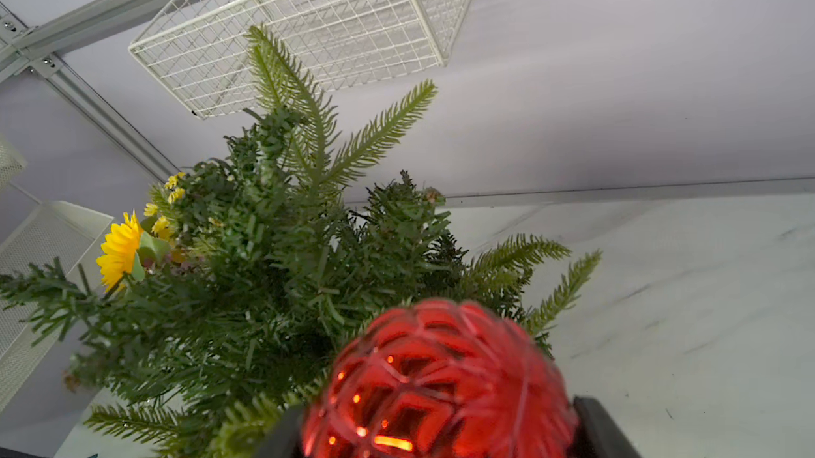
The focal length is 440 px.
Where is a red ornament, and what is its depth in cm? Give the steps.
Pixel: (440, 427)
Endpoints: (302, 437), (573, 437)
Size in pixels = 573 − 302 = 271 px
True size ≈ 4.6 cm
Depth = focal length × true size ÷ size in pixels = 440 × 4.6 ÷ 271 = 7.5 cm
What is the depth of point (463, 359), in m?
0.075
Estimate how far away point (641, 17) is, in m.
0.406
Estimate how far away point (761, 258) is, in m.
0.435
